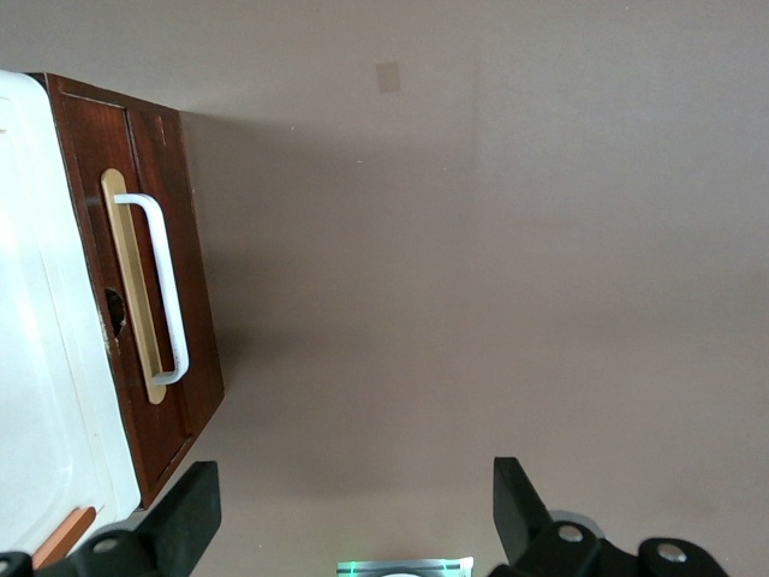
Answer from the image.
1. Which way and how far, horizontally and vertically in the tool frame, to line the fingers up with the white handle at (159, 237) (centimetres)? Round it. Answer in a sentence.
The sideways and vertical offset from the gripper's axis to the white handle at (159, 237) is 18 cm left and 6 cm up.
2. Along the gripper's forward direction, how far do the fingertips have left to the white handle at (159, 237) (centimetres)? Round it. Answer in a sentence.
The fingertips would come level with the white handle at (159, 237) after a forward move of 24 cm.
